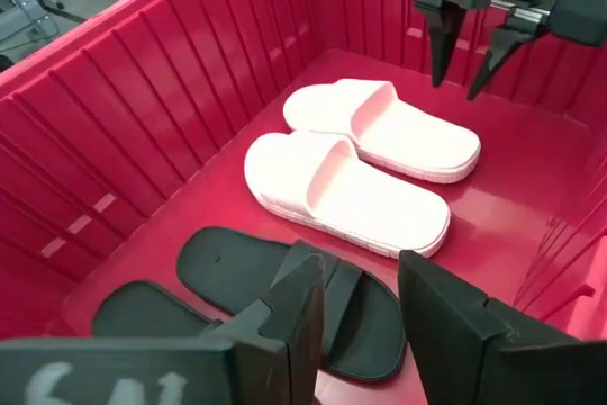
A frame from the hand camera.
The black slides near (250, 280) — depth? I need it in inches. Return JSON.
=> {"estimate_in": 13.5}
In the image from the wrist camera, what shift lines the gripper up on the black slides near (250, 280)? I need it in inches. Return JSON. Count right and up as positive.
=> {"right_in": -3.4, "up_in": -5.0}
